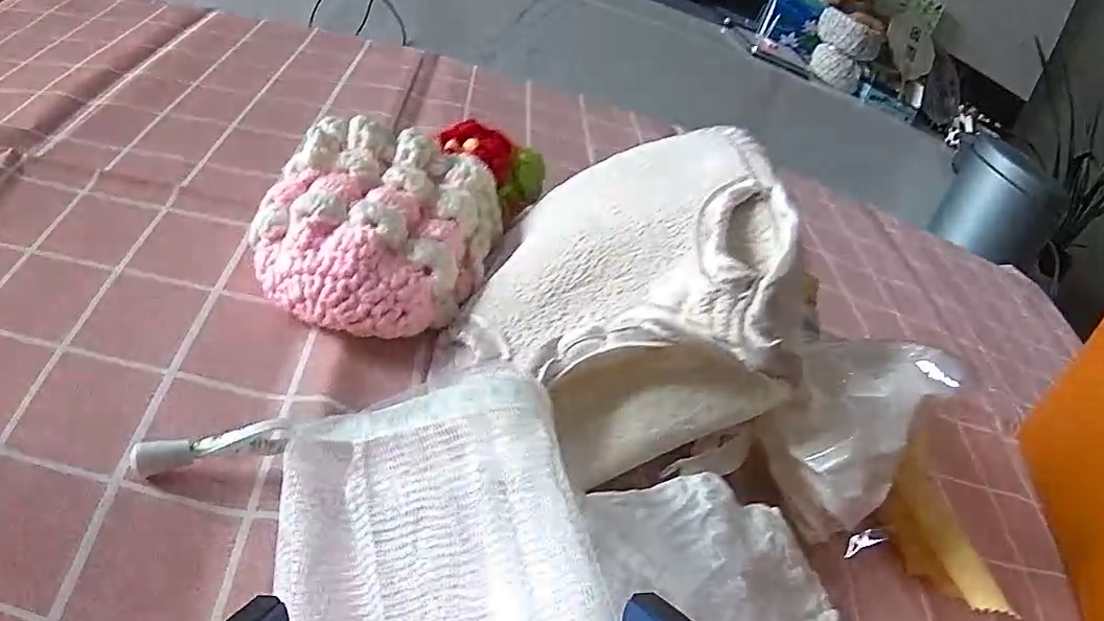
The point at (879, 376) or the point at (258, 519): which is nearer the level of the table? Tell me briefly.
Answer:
The point at (258, 519) is lower.
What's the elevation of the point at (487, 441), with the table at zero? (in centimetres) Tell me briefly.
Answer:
It's 4.1 centimetres up.
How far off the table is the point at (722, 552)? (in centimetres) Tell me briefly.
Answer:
It's 2.6 centimetres up.
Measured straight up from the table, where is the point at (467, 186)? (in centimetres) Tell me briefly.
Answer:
It's 3.8 centimetres up.
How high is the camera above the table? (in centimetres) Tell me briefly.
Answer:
It's 16.7 centimetres up.
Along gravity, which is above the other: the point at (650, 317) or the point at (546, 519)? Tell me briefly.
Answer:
It's the point at (650, 317).
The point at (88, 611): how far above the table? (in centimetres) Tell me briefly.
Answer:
It's 0.0 centimetres up.
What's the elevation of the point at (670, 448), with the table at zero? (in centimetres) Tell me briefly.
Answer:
It's 2.5 centimetres up.
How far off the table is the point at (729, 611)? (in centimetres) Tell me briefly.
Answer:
It's 2.6 centimetres up.
